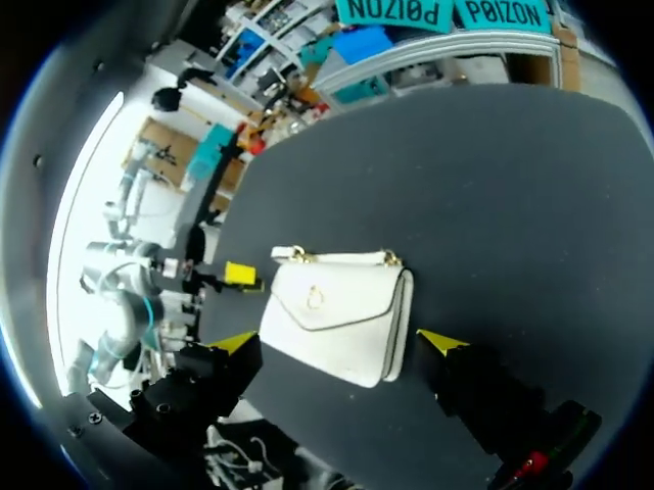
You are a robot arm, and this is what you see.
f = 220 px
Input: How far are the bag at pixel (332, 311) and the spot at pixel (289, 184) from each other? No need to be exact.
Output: Around 0.35 m
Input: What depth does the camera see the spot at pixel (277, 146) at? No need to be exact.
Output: Around 0.62 m
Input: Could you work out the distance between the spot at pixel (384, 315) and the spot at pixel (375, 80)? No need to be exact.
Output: Around 2.01 m
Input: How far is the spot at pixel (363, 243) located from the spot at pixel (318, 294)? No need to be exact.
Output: Around 0.10 m
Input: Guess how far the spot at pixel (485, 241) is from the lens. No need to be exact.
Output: Around 0.20 m
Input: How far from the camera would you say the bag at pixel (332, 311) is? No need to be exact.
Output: Around 0.23 m
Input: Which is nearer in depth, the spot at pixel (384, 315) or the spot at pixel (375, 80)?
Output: The spot at pixel (384, 315)
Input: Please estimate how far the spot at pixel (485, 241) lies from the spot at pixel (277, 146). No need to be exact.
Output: Around 0.64 m
